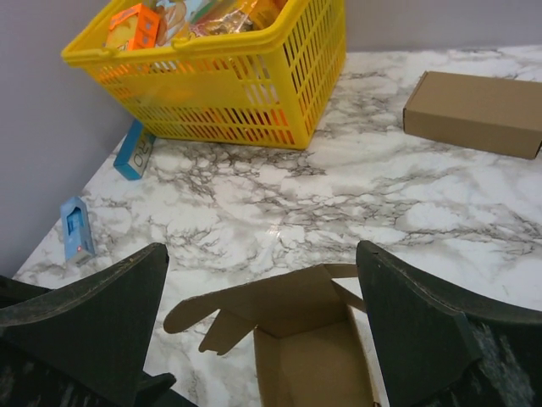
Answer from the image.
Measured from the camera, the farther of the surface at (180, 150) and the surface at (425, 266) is the surface at (180, 150).
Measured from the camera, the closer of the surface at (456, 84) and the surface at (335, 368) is the surface at (335, 368).
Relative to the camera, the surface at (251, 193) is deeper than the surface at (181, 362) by 12.8 centimeters.
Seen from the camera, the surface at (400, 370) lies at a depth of 9.9 centimeters.
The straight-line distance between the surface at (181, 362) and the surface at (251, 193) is 28.1 centimeters.
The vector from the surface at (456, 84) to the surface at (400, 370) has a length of 51.6 centimeters.
